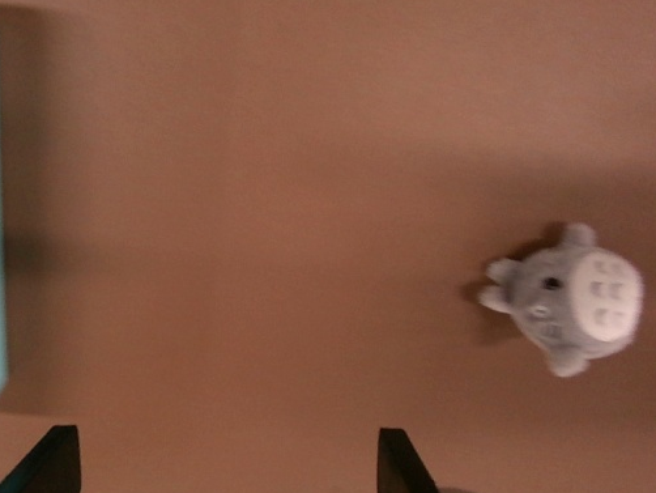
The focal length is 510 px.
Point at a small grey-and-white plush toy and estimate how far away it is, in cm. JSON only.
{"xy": [574, 294], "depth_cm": 37.0}
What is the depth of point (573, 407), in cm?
47.2
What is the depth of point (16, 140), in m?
0.38
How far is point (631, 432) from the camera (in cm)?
48.4
